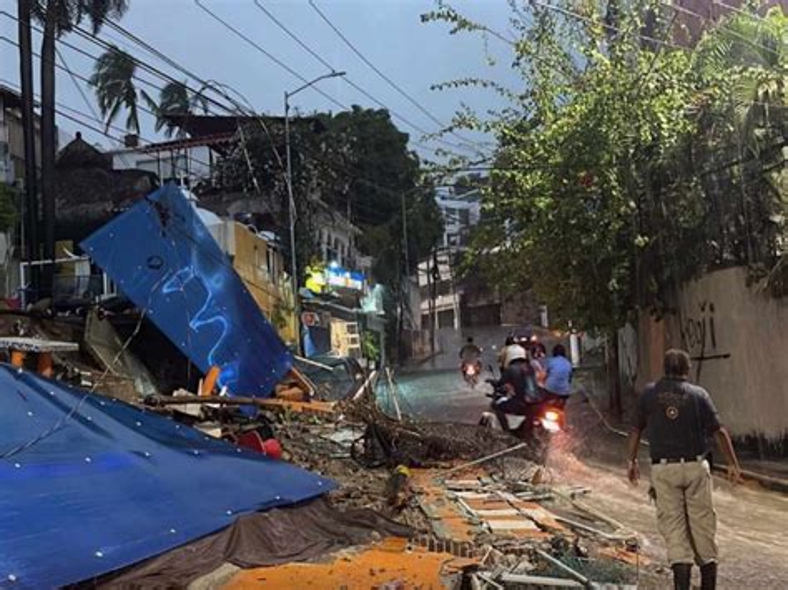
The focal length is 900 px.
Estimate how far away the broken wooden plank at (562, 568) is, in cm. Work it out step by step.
Edge pixels: (534, 548), (592, 586)
Physical span ≈ 43.2 cm
Span in pixels = √((592 − 534)² + (586 − 548)²) = 69 px
Depth = focal length × physical span ÷ span in pixels = 900 × 43.2 ÷ 69 = 563.5 cm
